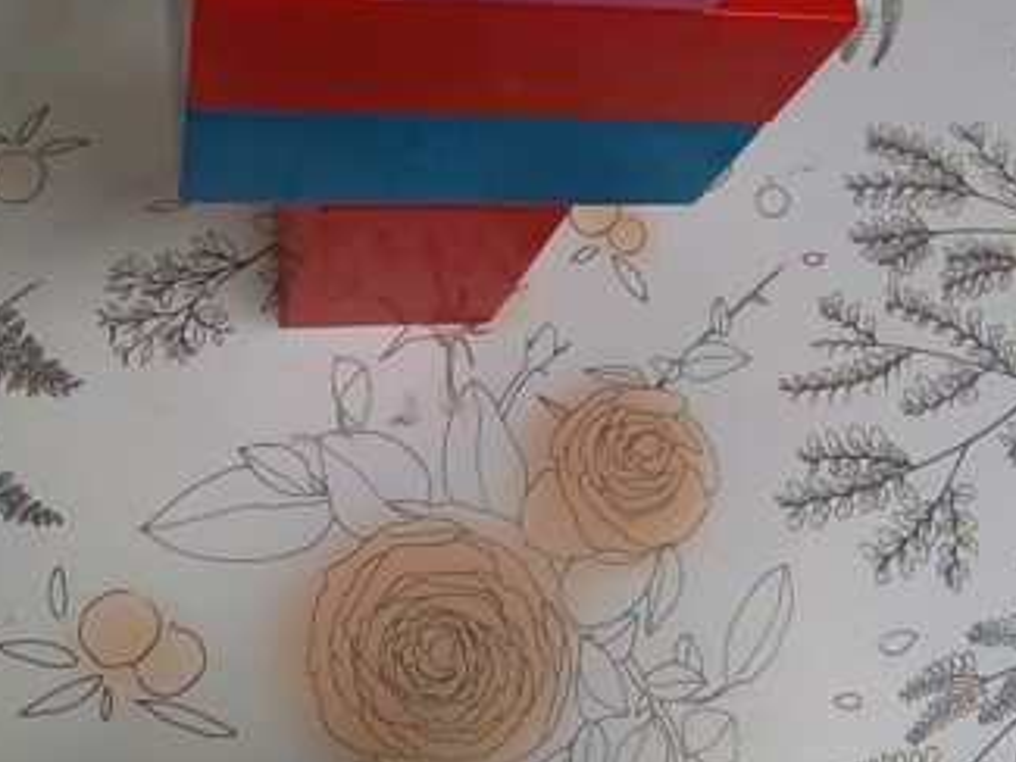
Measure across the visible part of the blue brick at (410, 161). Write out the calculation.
Physical span ≈ 6.1 cm
Endpoints: (186, 156), (723, 168)
Apparent span = √((723 − 186)² + (168 − 156)²) = 537 px
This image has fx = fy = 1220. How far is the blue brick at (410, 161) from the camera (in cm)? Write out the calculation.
Distance = focal length × physical span ÷ apparent span = 1220 × 6.1 ÷ 537 = 13.9 cm
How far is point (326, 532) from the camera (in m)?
0.172
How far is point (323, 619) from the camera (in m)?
0.169
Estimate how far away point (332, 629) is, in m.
0.169
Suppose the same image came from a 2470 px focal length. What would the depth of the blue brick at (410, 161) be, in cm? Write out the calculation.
Distance = focal length × physical span ÷ apparent span = 2470 × 6.1 ÷ 537 = 28.1 cm
